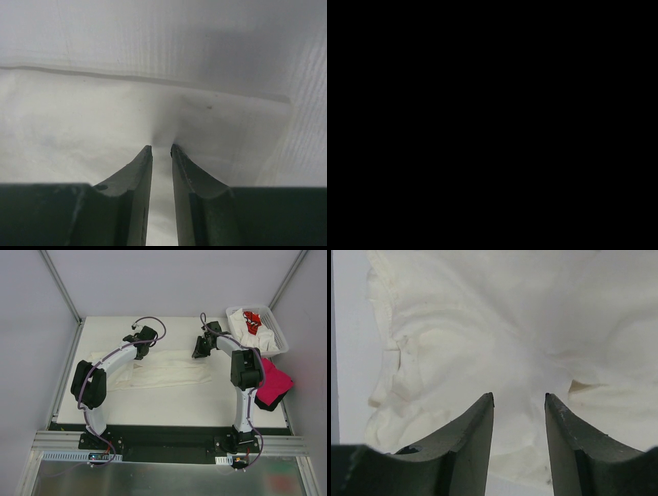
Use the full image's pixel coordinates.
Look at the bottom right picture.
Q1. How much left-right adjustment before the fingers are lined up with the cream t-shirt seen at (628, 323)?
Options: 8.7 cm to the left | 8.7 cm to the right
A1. 8.7 cm to the right

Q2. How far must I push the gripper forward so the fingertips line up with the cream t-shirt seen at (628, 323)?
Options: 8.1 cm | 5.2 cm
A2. 8.1 cm

